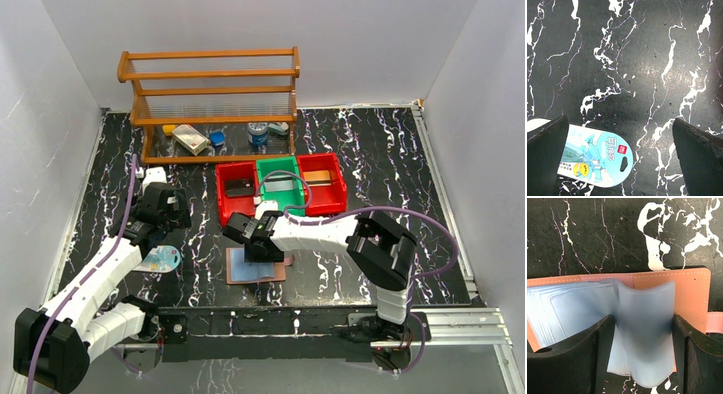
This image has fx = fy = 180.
| gripper tip distance to the card holder seen at column 690, row 291 (metres) | 0.046 |
